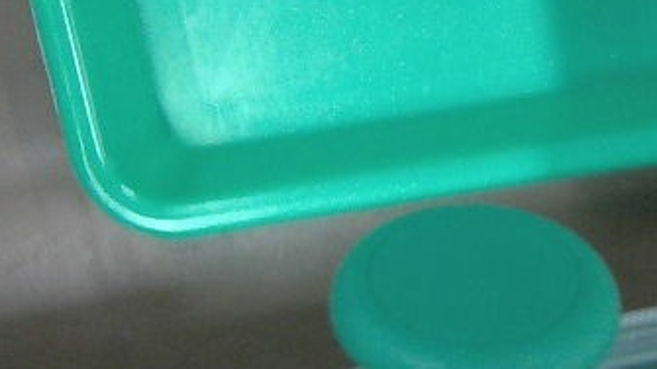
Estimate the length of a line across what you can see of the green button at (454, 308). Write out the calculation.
Actual size ≈ 4.2 cm
Opposite edges: (332, 308), (618, 308)
Apparent size = 618 - 332 = 286 px
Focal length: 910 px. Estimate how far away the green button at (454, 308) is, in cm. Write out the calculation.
Depth = focal length × actual size / apparent size = 910 × 4.2 / 286 = 13.4 cm
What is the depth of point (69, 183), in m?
0.287
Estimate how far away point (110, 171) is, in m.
0.260
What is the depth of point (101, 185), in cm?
25.9
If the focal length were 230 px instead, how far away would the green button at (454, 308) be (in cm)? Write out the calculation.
Depth = focal length × actual size / apparent size = 230 × 4.2 / 286 = 3.4 cm
